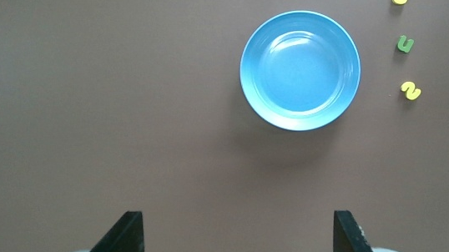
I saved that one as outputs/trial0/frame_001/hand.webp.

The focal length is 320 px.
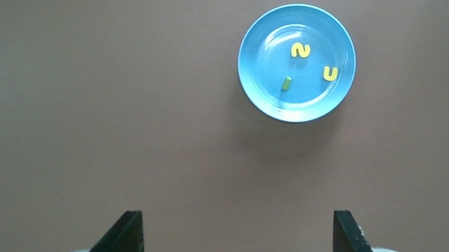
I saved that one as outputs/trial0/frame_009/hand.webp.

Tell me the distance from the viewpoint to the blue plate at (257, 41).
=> The camera is 54.6 cm from the blue plate at (257, 41).
